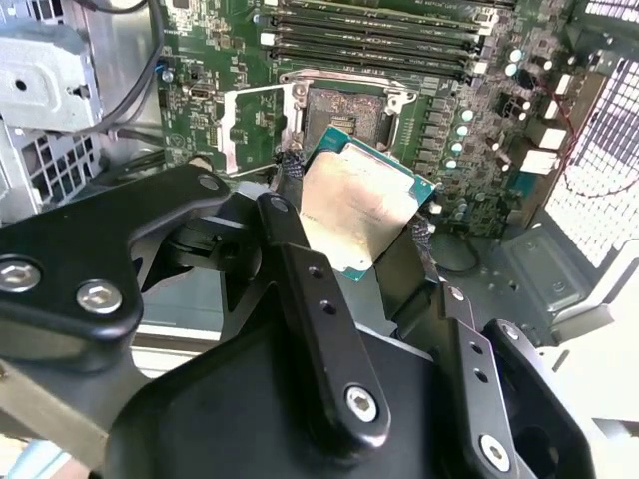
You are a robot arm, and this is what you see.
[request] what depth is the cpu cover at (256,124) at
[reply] 31.2 centimeters
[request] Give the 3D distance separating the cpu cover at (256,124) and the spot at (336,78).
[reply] 7.2 centimeters
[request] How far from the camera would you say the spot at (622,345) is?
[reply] 23.5 centimeters
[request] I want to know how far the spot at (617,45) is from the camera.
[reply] 24.3 centimeters
